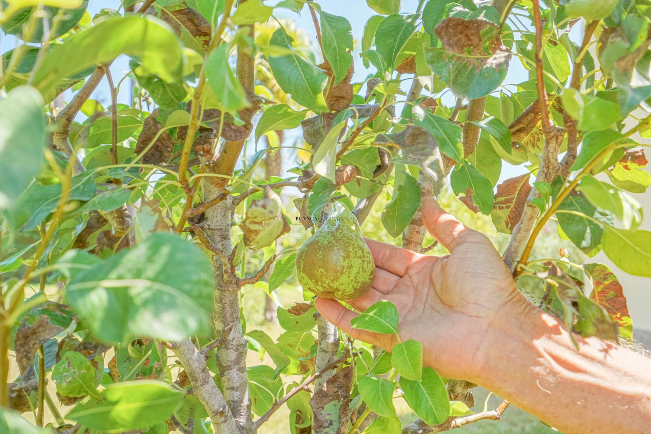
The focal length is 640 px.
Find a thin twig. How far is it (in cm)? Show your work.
Location: (113, 116)
Opposite edges: (108, 65), (116, 164)
Apparent size = sqrt((116 - 108)^2 + (164 - 65)^2) = 99 px
Real size ≈ 7.9 cm
Depth = focal length * real size / apparent size = 640 * 7.9 / 99 = 51.1 cm
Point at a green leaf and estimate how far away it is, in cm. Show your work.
Location: (112, 46)
Opposite edges: (41, 62), (178, 40)
Apparent size = sqrt((178 - 41)^2 + (62 - 40)^2) = 139 px
Real size ≈ 7.4 cm
Depth = focal length * real size / apparent size = 640 * 7.4 / 139 = 34.1 cm
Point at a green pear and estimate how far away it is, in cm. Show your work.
Location: (336, 259)
Opposite edges: (333, 298), (340, 205)
Apparent size = sqrt((340 - 333)^2 + (298 - 205)^2) = 93 px
Real size ≈ 8.7 cm
Depth = focal length * real size / apparent size = 640 * 8.7 / 93 = 59.9 cm
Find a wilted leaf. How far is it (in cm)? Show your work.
Location: (469, 56)
Opposite edges: (442, 20), (494, 90)
Apparent size = sqrt((494 - 442)^2 + (90 - 20)^2) = 87 px
Real size ≈ 6.9 cm
Depth = focal length * real size / apparent size = 640 * 6.9 / 87 = 50.8 cm
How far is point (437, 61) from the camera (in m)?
0.52
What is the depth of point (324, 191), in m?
0.54
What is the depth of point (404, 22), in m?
0.59
